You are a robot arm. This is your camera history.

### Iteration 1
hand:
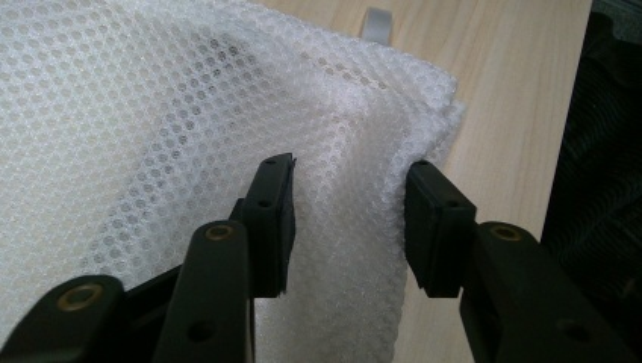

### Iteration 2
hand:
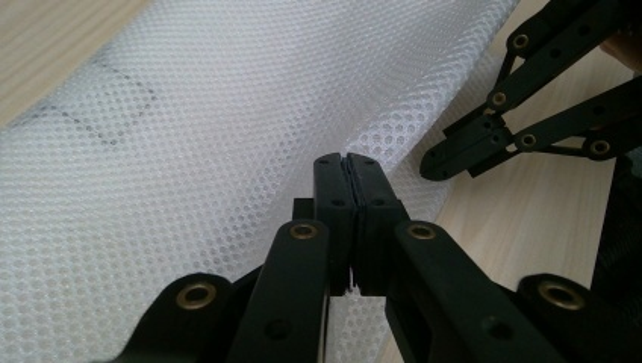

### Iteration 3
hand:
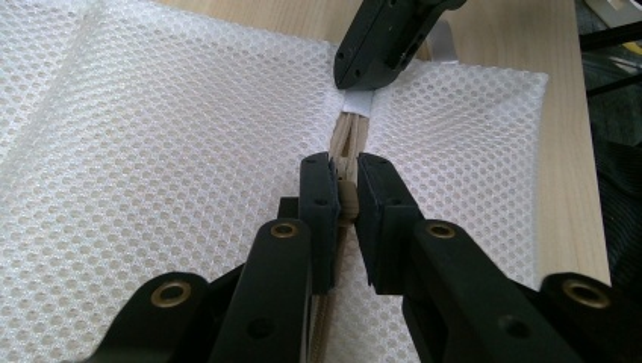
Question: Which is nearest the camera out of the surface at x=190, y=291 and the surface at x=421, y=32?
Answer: the surface at x=190, y=291

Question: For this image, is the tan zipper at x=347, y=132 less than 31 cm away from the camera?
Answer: yes

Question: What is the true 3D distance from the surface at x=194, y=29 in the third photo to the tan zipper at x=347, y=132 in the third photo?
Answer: 8 cm

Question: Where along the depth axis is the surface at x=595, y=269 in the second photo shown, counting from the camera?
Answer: 20 cm

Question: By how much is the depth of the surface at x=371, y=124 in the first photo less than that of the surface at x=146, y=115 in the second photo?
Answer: 6 cm

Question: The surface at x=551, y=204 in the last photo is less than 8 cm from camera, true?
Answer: no

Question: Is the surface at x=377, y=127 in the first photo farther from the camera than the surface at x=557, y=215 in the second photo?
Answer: no

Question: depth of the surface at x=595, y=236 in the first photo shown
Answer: 15 cm

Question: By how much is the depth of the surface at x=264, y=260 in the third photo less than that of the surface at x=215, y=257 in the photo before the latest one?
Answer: 7 cm

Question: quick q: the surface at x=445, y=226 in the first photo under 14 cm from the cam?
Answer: yes

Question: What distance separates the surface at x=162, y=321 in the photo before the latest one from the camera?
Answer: 5 cm

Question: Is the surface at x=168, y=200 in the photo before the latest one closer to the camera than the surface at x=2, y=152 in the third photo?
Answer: no

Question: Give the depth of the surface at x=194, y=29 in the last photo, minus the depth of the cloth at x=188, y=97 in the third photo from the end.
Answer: 3 cm

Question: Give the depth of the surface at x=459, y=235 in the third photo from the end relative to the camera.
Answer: 8 cm

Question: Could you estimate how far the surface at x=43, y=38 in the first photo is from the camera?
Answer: 12 cm

